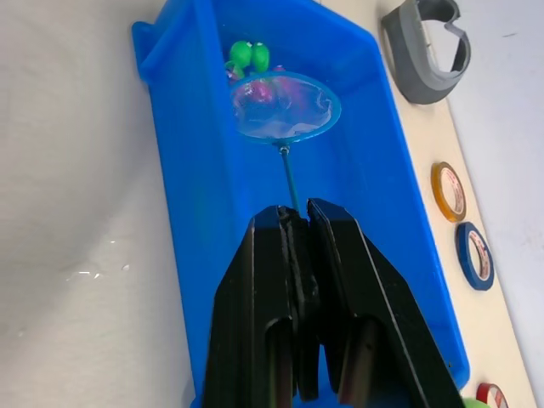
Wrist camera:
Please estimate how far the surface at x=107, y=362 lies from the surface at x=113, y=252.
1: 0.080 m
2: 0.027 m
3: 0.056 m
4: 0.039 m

3

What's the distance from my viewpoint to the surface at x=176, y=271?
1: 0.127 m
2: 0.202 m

2

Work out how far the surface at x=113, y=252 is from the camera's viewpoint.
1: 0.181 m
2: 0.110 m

1

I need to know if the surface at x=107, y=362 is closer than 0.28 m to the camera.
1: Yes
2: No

1

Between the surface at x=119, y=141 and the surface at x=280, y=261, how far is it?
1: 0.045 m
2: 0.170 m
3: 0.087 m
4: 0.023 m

2

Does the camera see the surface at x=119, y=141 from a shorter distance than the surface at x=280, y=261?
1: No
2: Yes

1

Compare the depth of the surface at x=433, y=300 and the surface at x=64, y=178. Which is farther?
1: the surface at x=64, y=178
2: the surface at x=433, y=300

2

